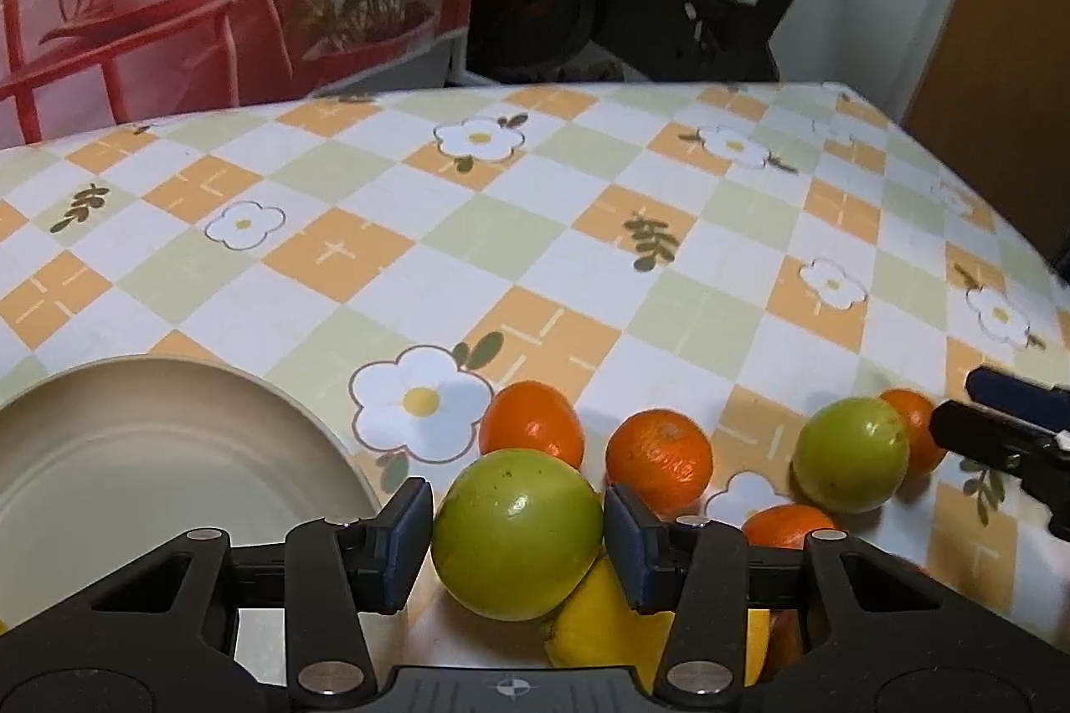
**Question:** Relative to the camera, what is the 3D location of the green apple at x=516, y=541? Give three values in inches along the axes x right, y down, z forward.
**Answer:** [0.0, 1.8, 5.6]

